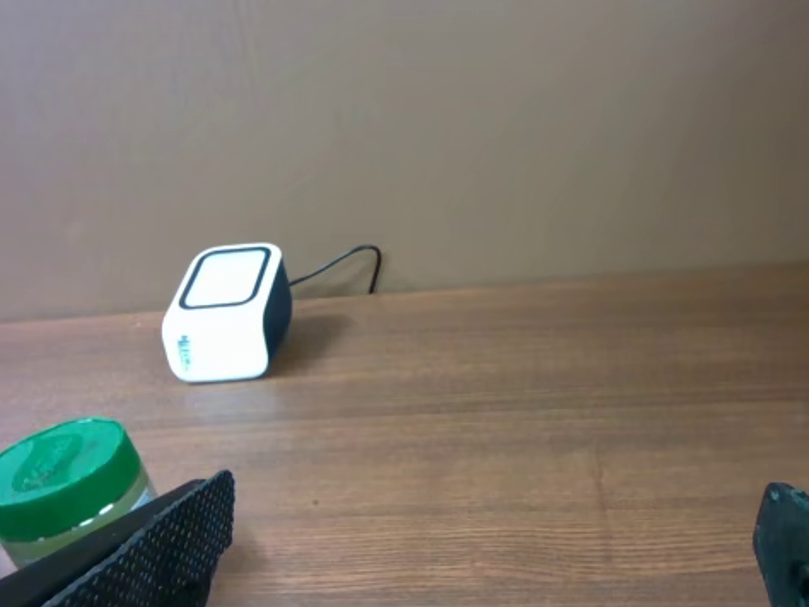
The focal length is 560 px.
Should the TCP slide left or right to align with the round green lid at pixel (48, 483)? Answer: left
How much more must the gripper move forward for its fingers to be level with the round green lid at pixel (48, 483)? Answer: 12.8 centimeters
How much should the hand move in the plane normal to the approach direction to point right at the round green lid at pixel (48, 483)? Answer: left: 21.0 centimeters, then down: 11.3 centimeters
